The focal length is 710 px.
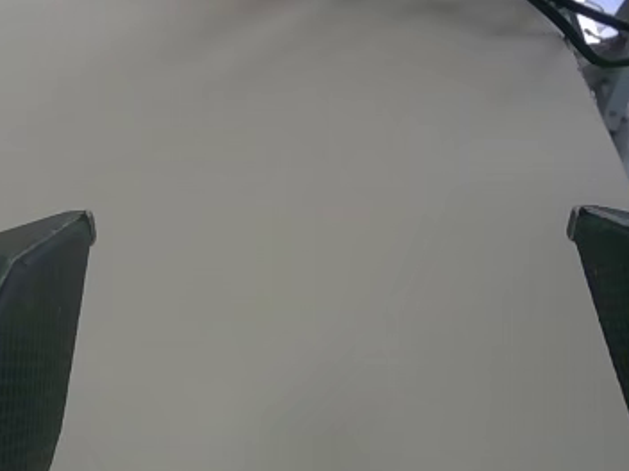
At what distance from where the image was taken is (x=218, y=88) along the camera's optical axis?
26.4 cm

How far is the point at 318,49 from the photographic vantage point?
29.0 cm

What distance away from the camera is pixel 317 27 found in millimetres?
304

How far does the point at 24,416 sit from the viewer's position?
0.235 feet

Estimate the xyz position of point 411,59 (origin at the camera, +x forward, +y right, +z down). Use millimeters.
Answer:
(288, 40, -72)

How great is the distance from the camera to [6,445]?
67mm

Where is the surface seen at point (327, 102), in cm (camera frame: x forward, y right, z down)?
(26.2, 0.5, -5.0)

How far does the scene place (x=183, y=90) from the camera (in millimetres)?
263

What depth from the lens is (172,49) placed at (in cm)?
28.4

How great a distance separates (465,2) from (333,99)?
107 mm

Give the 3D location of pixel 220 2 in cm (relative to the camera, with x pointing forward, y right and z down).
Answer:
(31.7, -4.3, -10.8)

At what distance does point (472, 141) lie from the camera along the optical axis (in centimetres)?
24.9

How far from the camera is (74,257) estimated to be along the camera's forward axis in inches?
3.58

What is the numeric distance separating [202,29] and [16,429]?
25.3 cm
